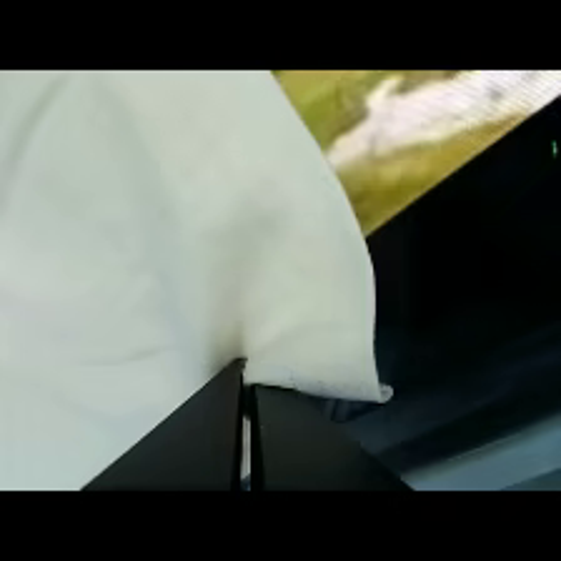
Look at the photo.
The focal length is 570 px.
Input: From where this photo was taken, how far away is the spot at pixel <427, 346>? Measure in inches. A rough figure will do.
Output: ~7 in
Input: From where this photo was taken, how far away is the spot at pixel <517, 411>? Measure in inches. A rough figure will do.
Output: ~7 in
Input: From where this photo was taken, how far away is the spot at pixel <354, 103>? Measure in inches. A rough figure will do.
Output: ~6 in
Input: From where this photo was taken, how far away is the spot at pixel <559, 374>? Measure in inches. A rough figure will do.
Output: ~6 in
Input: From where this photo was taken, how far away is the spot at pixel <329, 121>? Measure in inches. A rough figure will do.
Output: ~6 in
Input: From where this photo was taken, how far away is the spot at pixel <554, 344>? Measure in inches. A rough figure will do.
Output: ~6 in
